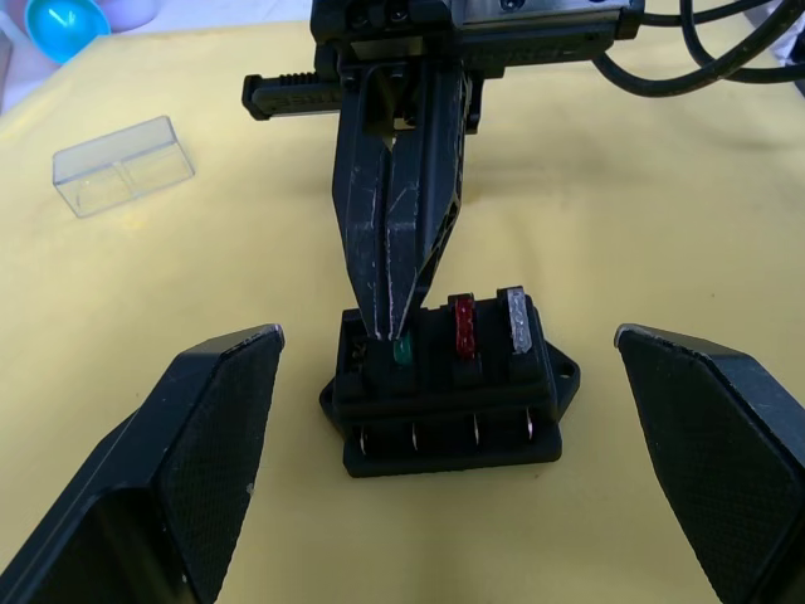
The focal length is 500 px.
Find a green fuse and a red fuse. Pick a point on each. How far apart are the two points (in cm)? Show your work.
Green fuse: pixel (403, 351), depth ≈ 13.9 cm
Red fuse: pixel (464, 325), depth ≈ 13.7 cm
Offset in the image plane ≈ 1.9 cm
Depth offset = 13.9 − 13.7 = 0.2 cm
Total distance = √(offset in the image plane² + depth offset²) = √(1.9² + 0.2²) = 1.9 cm
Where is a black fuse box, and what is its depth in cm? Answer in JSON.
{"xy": [445, 403], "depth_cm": 13.6}
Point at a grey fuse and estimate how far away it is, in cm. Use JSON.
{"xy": [516, 322], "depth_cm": 13.8}
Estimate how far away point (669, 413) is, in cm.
8.4
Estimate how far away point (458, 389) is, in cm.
13.5
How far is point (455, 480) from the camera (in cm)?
14.6
